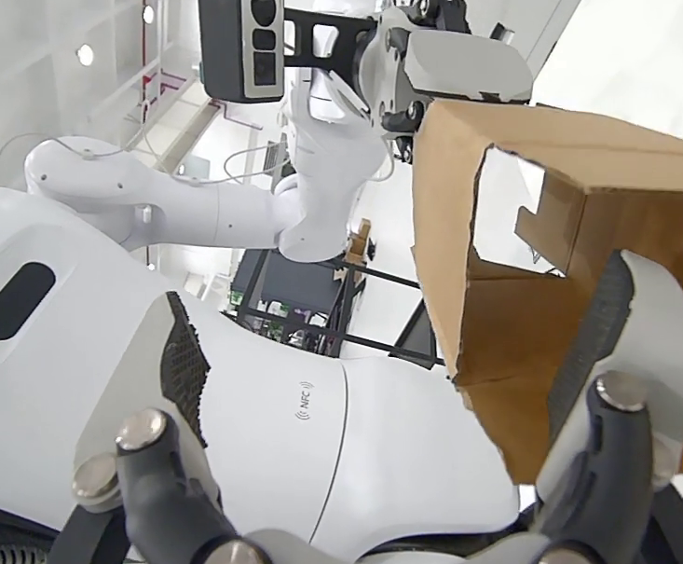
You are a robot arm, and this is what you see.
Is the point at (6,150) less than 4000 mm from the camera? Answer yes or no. no
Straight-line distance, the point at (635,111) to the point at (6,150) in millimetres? 7140
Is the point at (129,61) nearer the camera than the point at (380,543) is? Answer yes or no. no
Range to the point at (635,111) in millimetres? 409
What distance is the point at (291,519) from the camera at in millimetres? 358
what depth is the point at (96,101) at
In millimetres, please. 6826
